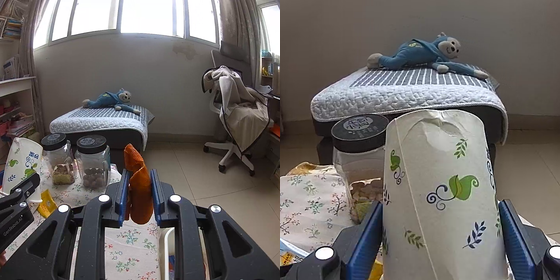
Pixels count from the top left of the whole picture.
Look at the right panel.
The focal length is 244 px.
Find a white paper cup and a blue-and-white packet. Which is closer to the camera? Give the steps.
White paper cup: pixel (443, 201), depth ~ 8.8 cm
Blue-and-white packet: pixel (284, 249), depth ~ 28.1 cm
Depths: 8.8 < 28.1
Answer: white paper cup
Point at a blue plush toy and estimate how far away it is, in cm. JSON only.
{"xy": [419, 55], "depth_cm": 87.2}
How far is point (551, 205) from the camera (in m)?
0.80
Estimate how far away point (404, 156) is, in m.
0.10
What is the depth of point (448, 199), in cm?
8.9
